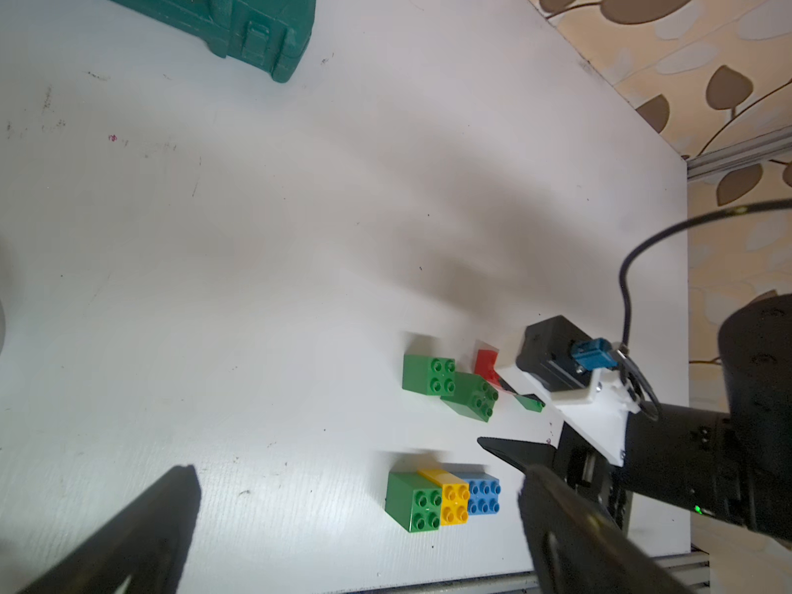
(1) Would 30 cm of travel straight ahead put the fingertips further forward than the yellow brick at (x=455, y=487)?
A: Yes
B: No
Solution: A
(2) What's the sideways direction that gets the gripper clear of the yellow brick at (x=455, y=487)?
A: right
B: left
Solution: B
(3) Would the gripper need to travel left to come in line with the small green brick at (x=412, y=504), which stays still?
A: Yes
B: No
Solution: B
